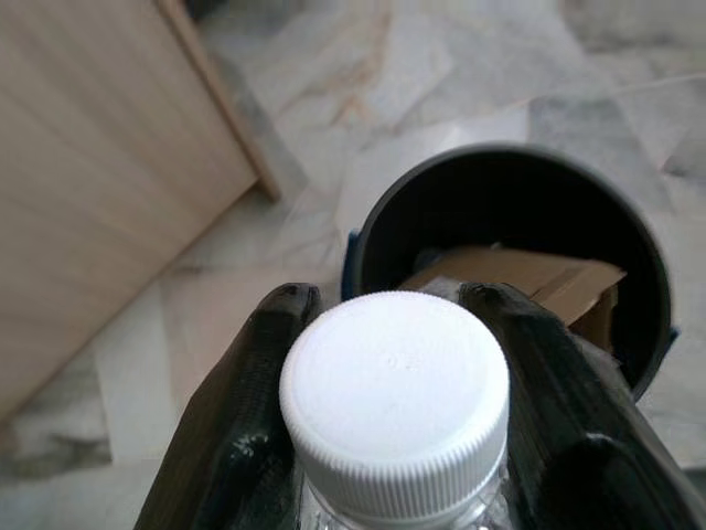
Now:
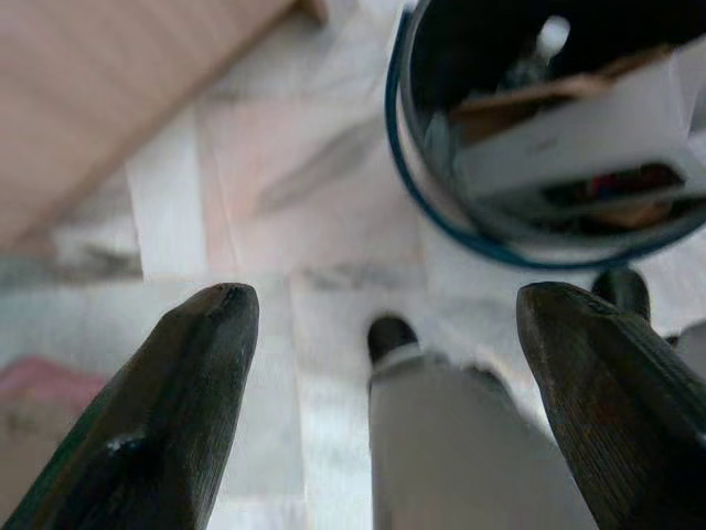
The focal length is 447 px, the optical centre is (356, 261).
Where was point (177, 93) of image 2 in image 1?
[142, 284]
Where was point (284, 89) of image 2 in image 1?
[244, 261]
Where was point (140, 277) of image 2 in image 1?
[109, 462]
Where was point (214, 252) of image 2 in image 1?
hidden
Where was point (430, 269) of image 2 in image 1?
hidden
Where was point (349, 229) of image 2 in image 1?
hidden
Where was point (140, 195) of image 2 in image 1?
[108, 375]
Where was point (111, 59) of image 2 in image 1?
[81, 279]
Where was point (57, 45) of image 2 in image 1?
[31, 284]
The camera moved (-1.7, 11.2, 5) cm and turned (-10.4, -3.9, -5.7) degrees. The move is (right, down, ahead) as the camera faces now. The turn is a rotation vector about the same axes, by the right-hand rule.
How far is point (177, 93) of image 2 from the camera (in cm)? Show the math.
Same point in image 1: (142, 284)
Lens distortion: small
Without the rotation = (142, 284) rotated by (10.4, 3.9, 5.7) degrees = (179, 184)
Parallax in y = 184 - 93 = 91 px
Pixels from centre = 184 - 261 = -77 px
Depth = (focal length × move down - pixels from centre × move ahead) / parallax = (447 × 11.2 - (-77) × 5) / 91 = (5006.4 - (-385)) / 91 = 5391.4 / 91 = 59.2 cm
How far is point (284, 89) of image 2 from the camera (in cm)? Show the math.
Same point in image 1: (244, 261)
Lens distortion: small
Without the rotation = (244, 261) rotated by (10.4, 3.9, 5.7) degrees = (279, 170)
Parallax in y = 170 - 89 = 81 px
Pixels from centre = 170 - 261 = -91 px
Depth = (focal length × move down - pixels from centre × move ahead) / parallax = (447 × 11.2 - (-91) × 5) / 81 = (5006.4 - (-455)) / 81 = 5461.4 / 81 = 67.4 cm
